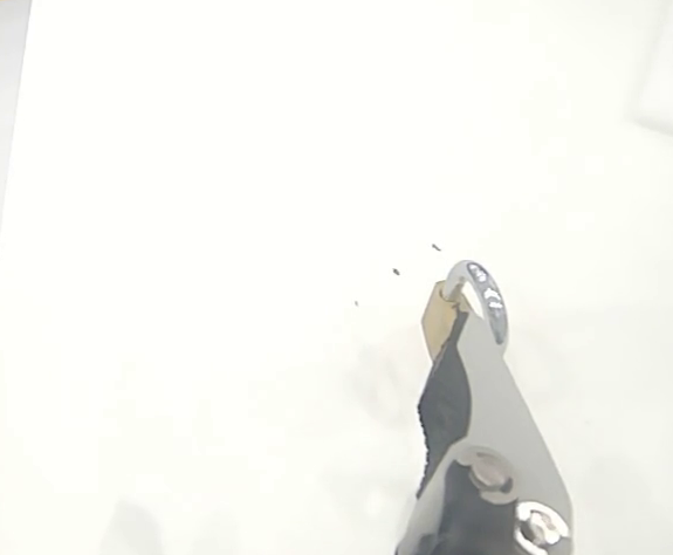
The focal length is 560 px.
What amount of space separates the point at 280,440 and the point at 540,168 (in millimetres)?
185

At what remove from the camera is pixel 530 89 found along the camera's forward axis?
0.332 m

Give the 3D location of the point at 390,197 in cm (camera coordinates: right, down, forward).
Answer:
(2.5, -4.0, 29.2)

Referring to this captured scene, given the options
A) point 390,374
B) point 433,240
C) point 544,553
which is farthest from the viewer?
point 433,240

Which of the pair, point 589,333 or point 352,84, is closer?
point 589,333

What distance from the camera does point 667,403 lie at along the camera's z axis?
0.798 ft

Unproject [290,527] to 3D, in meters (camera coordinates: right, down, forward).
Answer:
(-0.016, 0.093, 0.209)

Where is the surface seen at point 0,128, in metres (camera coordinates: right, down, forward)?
(-0.850, -0.392, 1.287)

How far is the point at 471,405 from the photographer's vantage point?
0.355 feet

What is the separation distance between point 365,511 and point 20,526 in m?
0.137

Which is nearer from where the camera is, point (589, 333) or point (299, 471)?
point (299, 471)

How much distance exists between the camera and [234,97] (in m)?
0.328

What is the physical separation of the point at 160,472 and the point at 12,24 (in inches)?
72.93

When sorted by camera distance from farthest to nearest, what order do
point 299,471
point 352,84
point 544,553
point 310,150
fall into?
point 352,84
point 310,150
point 299,471
point 544,553

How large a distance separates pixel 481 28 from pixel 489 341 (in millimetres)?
286

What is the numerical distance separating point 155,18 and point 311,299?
0.808ft

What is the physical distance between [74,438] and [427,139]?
22.9cm

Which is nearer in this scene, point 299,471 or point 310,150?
point 299,471

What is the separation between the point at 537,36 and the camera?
356mm

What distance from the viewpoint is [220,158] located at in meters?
0.304

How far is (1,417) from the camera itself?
0.222 m

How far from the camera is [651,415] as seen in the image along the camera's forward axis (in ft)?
0.789

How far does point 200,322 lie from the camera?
0.252 metres
